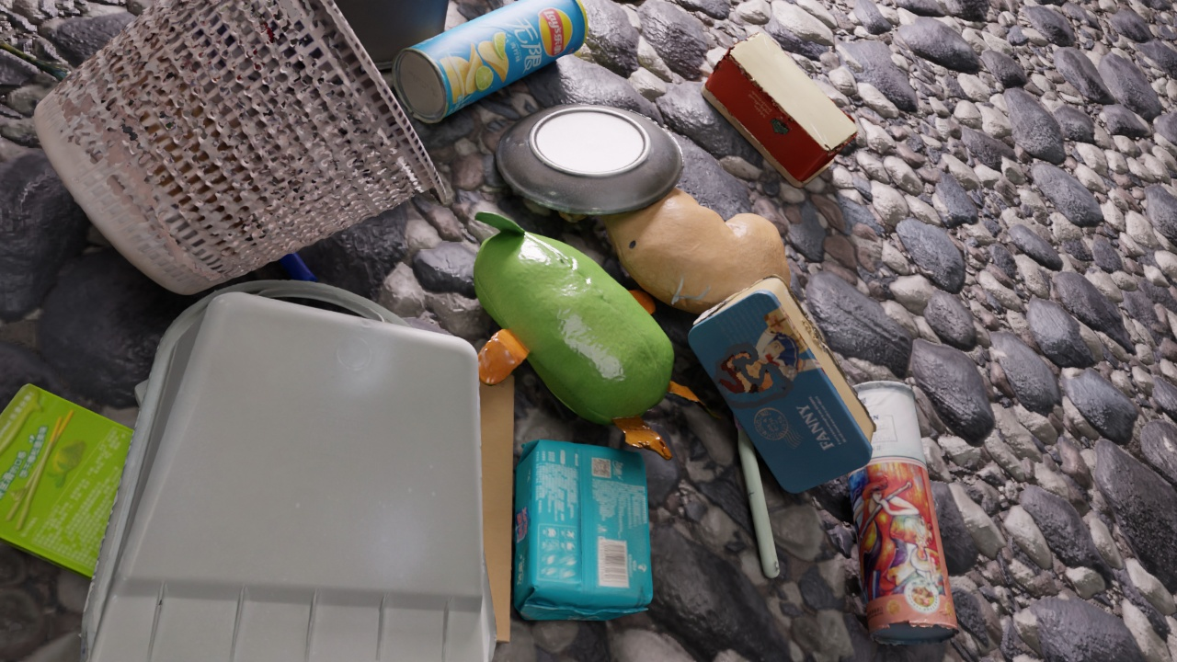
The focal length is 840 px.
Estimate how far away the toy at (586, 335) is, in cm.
67.7
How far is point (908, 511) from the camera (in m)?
0.690
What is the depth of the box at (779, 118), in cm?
95.6
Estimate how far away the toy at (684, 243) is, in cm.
78.3
